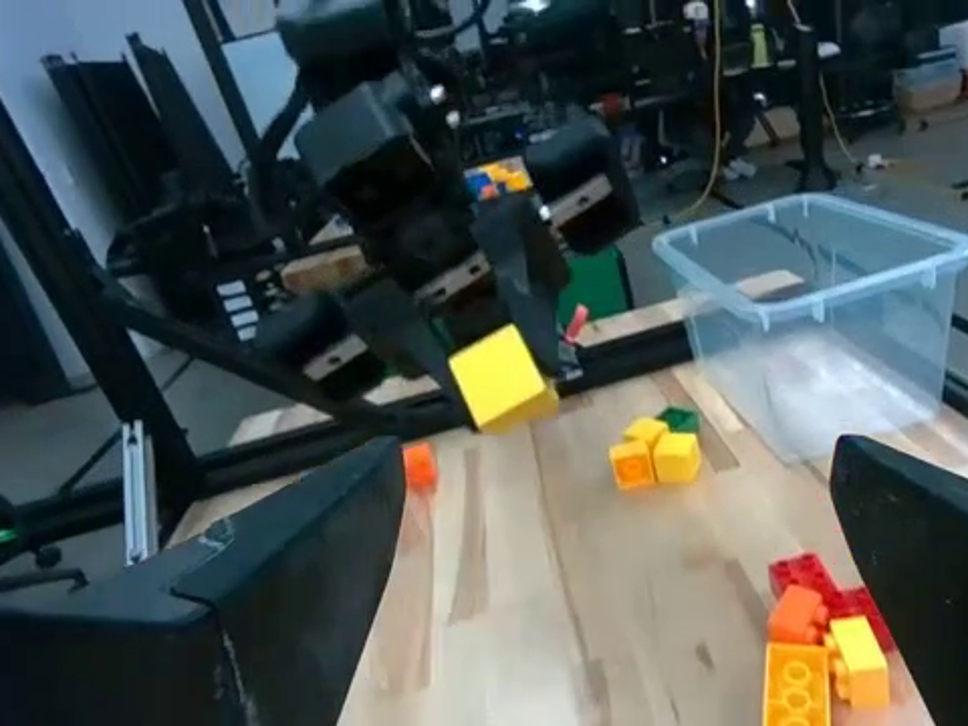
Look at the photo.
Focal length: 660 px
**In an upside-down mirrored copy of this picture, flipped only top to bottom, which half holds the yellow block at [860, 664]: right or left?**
right

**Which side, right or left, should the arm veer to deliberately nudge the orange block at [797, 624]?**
right

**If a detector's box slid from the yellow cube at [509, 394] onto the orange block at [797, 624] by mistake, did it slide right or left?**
right

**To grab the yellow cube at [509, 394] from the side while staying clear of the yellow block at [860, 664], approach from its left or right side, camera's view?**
left

